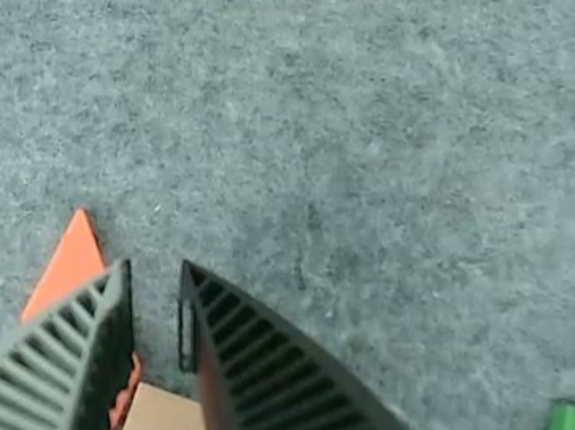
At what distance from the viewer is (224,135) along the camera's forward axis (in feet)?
0.720

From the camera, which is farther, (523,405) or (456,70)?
(456,70)

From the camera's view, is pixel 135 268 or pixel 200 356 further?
pixel 135 268

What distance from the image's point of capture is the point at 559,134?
24.2 centimetres

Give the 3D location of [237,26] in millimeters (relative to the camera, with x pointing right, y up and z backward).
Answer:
(-16, 63, -235)

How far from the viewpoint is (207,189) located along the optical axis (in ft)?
0.695

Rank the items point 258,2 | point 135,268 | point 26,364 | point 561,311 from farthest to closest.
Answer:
1. point 258,2
2. point 561,311
3. point 135,268
4. point 26,364

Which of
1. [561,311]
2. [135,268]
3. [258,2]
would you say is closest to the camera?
[135,268]

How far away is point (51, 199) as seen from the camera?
7.95 inches

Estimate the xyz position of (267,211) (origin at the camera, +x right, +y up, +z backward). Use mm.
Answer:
(-6, 1, -213)

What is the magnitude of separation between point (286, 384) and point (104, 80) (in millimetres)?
148

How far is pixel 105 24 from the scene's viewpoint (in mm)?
226

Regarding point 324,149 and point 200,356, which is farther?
point 324,149

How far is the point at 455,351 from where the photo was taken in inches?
8.22

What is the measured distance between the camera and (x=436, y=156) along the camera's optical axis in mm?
230

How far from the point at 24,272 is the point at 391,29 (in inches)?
5.64

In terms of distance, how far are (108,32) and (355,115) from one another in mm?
83

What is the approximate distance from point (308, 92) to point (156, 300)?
3.28 inches

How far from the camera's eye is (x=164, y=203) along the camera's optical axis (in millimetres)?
208

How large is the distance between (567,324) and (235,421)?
0.154 m

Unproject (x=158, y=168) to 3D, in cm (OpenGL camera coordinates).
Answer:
(-3.9, 1.4, -21.1)

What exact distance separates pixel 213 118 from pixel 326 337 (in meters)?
0.074

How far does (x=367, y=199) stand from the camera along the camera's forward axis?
0.221 m
